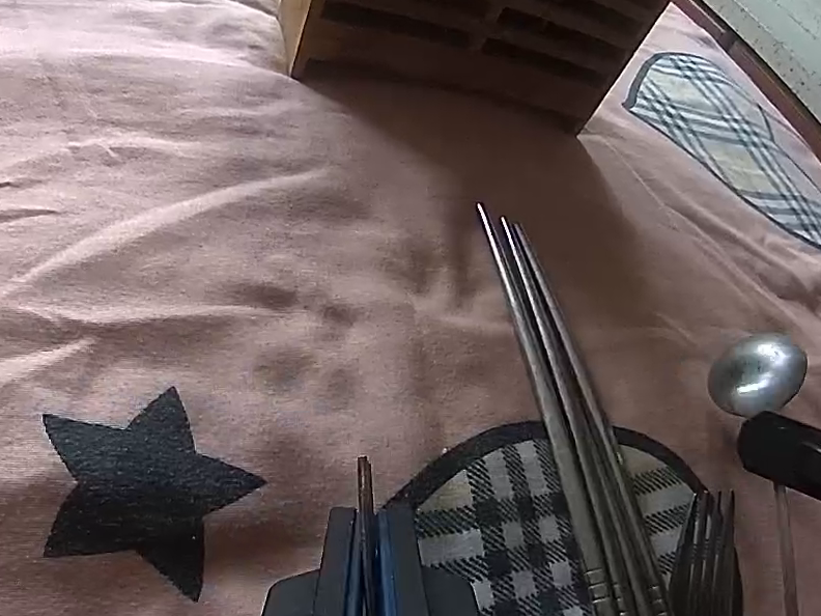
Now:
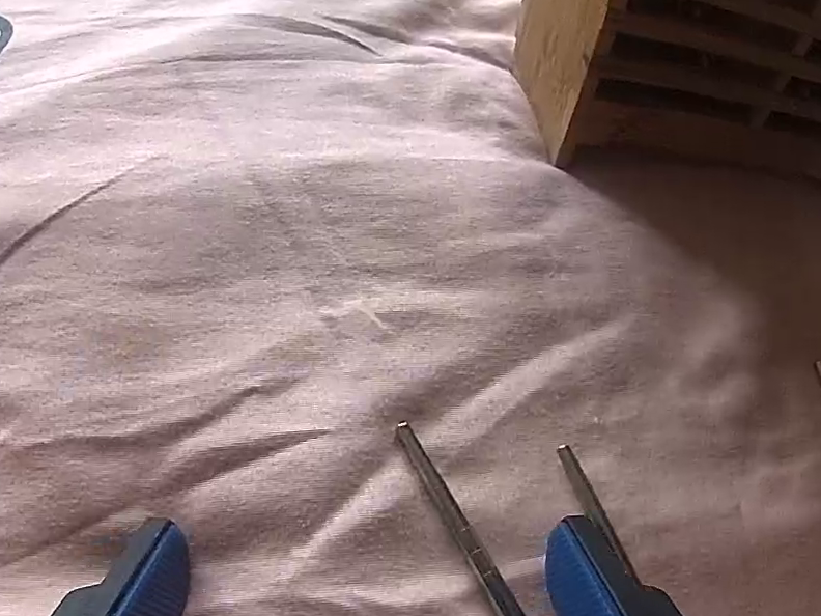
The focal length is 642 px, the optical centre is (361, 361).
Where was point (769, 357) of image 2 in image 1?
[459, 218]
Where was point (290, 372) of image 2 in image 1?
[36, 176]
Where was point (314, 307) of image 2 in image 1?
[65, 141]
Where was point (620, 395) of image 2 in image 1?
[305, 218]
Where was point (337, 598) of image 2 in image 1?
[40, 312]
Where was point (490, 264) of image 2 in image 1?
[210, 126]
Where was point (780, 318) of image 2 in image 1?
[477, 192]
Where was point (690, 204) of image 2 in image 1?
[407, 110]
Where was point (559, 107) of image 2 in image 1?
[296, 29]
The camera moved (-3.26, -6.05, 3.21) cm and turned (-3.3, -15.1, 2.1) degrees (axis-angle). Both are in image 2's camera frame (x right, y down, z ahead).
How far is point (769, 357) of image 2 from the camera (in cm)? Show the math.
Same point in image 1: (459, 218)
Lens distortion: too large to triangulate
Depth ≈ 15.4 cm
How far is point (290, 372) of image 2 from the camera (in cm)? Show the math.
Same point in image 1: (36, 176)
Lens distortion: too large to triangulate
Depth ≈ 13.8 cm
